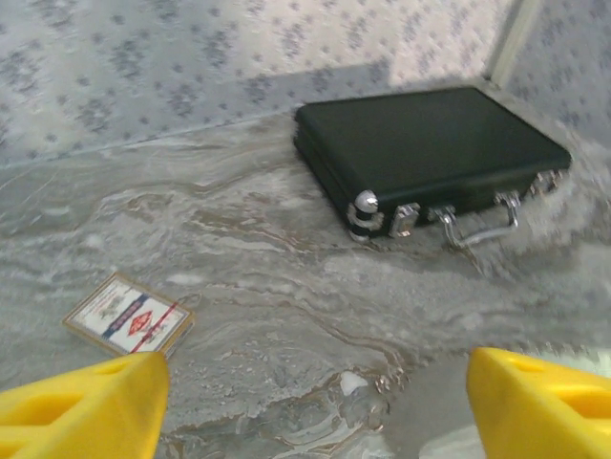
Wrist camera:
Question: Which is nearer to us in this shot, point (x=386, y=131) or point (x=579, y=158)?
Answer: Point (x=386, y=131)

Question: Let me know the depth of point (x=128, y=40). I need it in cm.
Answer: 45.2 centimeters

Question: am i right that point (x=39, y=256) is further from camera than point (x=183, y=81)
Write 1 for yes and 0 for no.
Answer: 0

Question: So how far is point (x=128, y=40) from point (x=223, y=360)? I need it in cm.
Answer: 39.7 centimeters

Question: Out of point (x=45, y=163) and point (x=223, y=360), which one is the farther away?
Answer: Point (x=45, y=163)

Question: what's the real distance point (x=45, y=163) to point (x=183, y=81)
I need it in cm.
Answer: 20.5 centimeters

